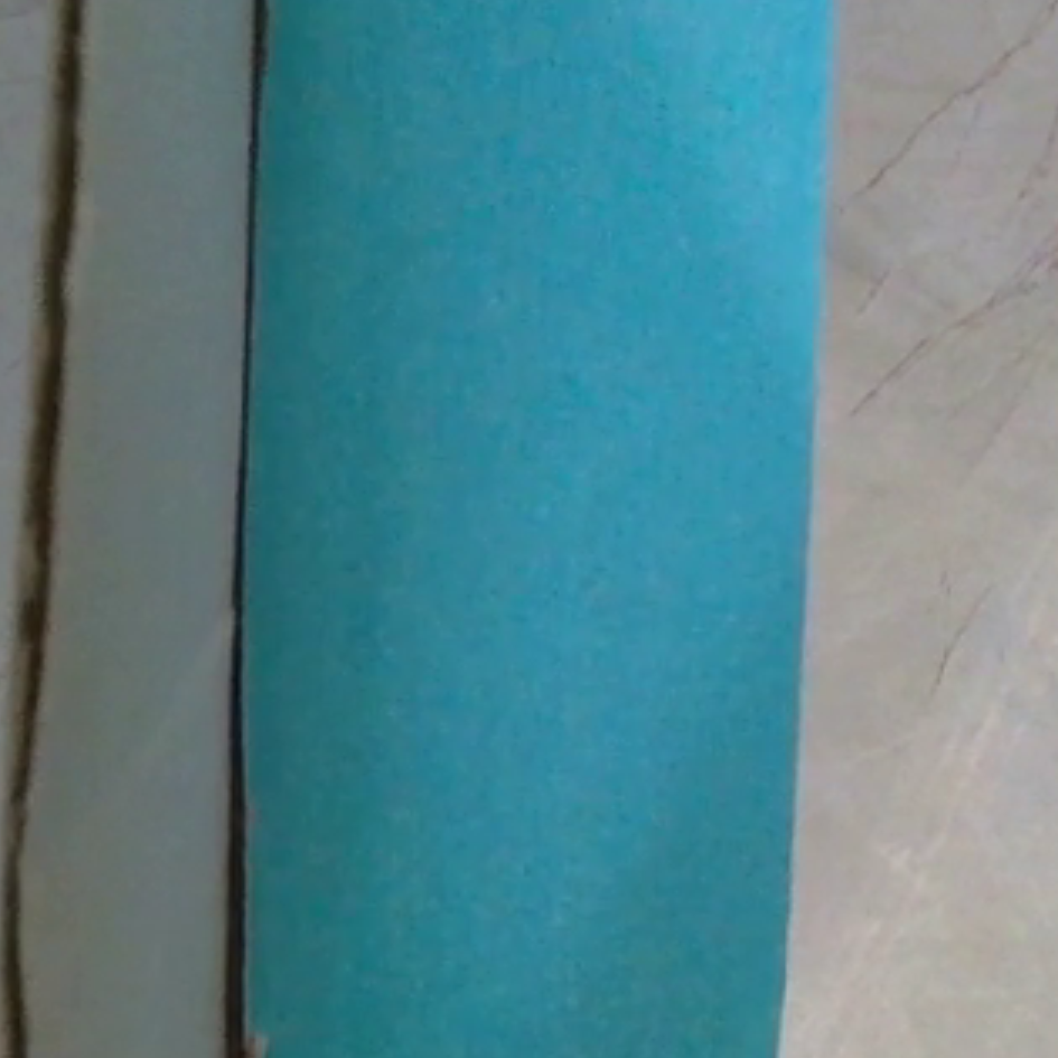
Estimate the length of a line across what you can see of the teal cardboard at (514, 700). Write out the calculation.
Actual span ≈ 2.4 cm
Edges: (243, 691), (793, 710)
Apparent span = √((793 − 243)² + (710 − 691)²) = 550 px
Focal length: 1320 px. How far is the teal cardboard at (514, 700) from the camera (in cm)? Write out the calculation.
Depth = focal length × actual span / apparent span = 1320 × 2.4 / 550 = 5.8 cm
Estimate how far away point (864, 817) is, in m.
0.201
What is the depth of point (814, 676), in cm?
19.8
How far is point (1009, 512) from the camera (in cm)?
20.0
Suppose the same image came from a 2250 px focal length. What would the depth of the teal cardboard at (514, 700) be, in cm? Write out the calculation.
Depth = focal length × actual span / apparent span = 2250 × 2.4 / 550 = 9.8 cm
